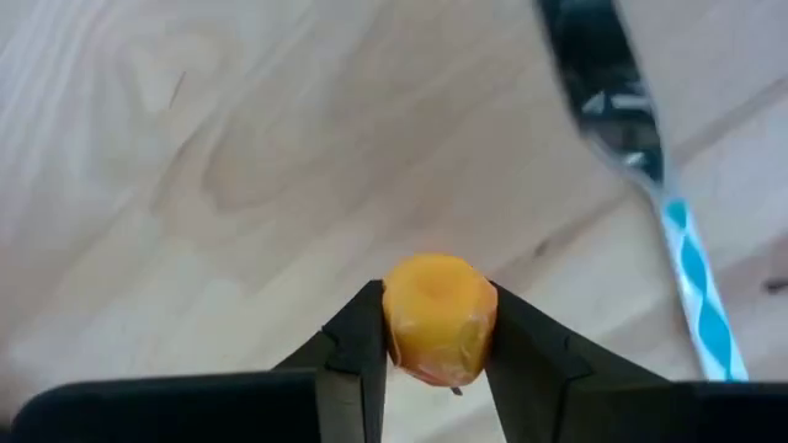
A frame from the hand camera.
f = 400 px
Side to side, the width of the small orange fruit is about 2.3 cm.
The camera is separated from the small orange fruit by 8.3 cm.
